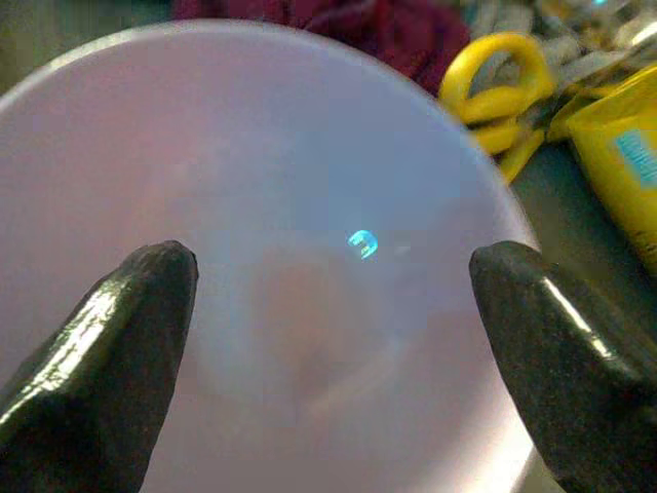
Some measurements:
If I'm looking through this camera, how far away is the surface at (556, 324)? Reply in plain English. From the lens, the surface at (556, 324) is about 2.6 inches away.
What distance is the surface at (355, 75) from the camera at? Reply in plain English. The surface at (355, 75) has a depth from the camera of 5.4 inches.
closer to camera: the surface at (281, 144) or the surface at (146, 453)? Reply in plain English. When the surface at (281, 144) and the surface at (146, 453) are compared by distance to the camera, the closer is the surface at (146, 453).
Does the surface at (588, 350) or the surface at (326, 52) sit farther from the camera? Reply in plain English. Comparing how far the surface at (588, 350) and the surface at (326, 52) are from the camera, the farther is the surface at (326, 52).
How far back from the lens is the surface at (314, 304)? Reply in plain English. From where the picture was taken, the surface at (314, 304) is about 6.1 inches away.
